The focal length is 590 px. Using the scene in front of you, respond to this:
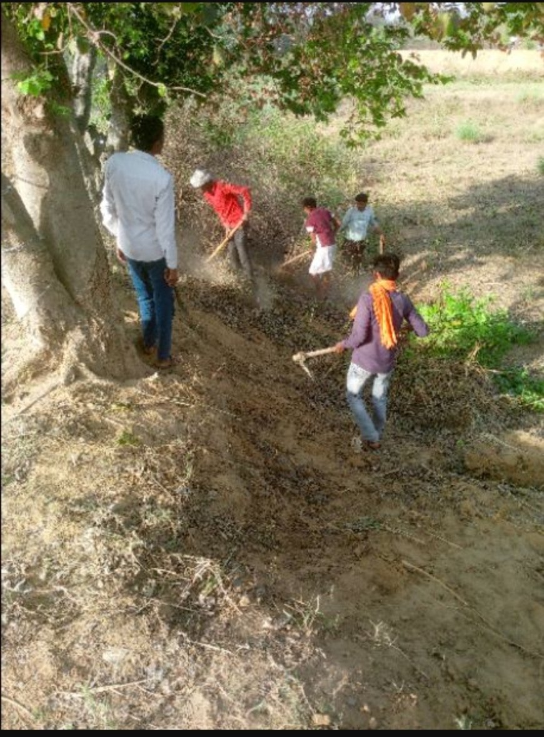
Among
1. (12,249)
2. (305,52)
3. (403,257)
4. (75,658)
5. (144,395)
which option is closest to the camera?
(75,658)

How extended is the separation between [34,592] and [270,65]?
17.0 ft

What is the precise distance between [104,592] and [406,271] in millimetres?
7478

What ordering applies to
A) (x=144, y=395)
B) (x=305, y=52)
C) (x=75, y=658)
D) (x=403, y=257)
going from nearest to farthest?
1. (x=75, y=658)
2. (x=144, y=395)
3. (x=305, y=52)
4. (x=403, y=257)

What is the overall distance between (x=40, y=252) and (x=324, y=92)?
12.0 ft

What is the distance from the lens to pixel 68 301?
3562 mm

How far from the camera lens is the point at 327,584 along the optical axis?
333 centimetres

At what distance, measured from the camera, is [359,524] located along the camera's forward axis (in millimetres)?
4090

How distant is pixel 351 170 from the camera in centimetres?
1062

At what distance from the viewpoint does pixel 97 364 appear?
3.72m

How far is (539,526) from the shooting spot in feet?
14.9

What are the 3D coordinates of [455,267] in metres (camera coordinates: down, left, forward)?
(-1.56, -2.85, 9.07)

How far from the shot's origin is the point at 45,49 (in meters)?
3.91

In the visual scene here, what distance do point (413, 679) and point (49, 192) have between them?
324 centimetres

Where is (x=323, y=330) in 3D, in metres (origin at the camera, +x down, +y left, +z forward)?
(-0.49, -0.66, 7.51)

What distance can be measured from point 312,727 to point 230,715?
35 centimetres

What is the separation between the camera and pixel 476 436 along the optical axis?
5.66 m

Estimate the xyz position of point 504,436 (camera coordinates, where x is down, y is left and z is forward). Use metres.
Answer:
(0.66, -2.26, 5.70)

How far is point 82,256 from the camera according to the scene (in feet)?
11.7

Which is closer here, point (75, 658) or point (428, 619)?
point (75, 658)

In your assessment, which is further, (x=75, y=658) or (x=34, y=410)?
(x=34, y=410)

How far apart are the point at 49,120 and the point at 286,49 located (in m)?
3.57
